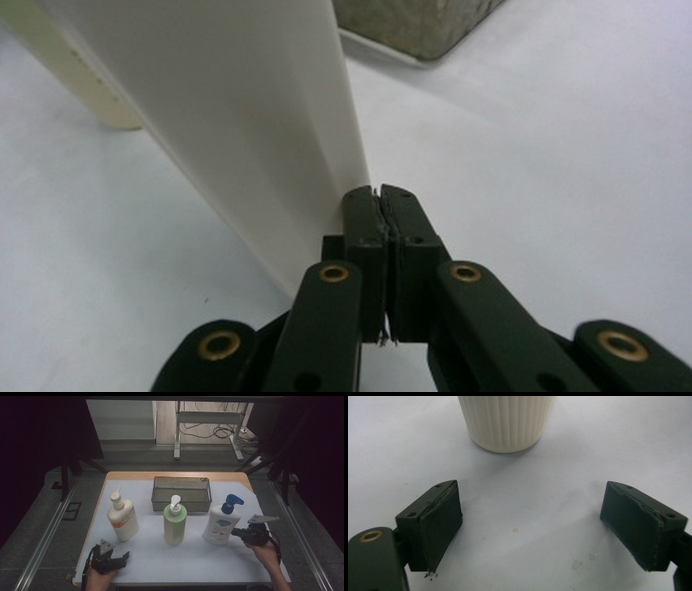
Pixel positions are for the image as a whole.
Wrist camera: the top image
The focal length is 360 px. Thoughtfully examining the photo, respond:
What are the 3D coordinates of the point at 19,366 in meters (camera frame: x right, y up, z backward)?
(-0.151, -0.079, -0.164)

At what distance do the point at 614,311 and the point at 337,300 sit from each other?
0.437ft

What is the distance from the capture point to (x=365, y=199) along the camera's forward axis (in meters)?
0.107

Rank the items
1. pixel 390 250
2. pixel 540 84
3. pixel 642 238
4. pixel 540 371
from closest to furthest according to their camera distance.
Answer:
pixel 540 371 < pixel 390 250 < pixel 642 238 < pixel 540 84

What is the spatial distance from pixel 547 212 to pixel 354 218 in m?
0.117

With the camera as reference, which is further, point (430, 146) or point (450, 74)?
point (450, 74)

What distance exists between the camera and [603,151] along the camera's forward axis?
6.96 inches

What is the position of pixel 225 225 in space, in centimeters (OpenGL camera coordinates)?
(-6.4, -1.6, -18.9)

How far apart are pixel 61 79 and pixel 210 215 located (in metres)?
0.122

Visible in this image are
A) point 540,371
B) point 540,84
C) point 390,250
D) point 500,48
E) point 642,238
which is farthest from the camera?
point 500,48

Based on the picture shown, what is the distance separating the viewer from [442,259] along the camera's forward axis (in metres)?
0.078

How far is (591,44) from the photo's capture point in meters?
0.217

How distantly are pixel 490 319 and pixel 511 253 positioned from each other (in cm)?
11.0

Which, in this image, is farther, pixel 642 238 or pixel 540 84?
pixel 540 84

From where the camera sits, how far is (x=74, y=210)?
0.209m

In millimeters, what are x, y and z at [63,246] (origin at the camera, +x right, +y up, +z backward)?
(-157, -28, -197)

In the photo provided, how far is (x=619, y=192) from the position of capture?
16.4 centimetres

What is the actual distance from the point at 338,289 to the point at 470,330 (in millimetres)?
24

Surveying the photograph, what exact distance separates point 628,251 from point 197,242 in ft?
0.656

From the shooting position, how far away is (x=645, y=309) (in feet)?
0.452

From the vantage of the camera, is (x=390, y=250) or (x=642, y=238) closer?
(x=390, y=250)

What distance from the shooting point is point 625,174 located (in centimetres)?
16.9

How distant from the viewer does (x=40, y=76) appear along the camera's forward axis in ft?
0.970
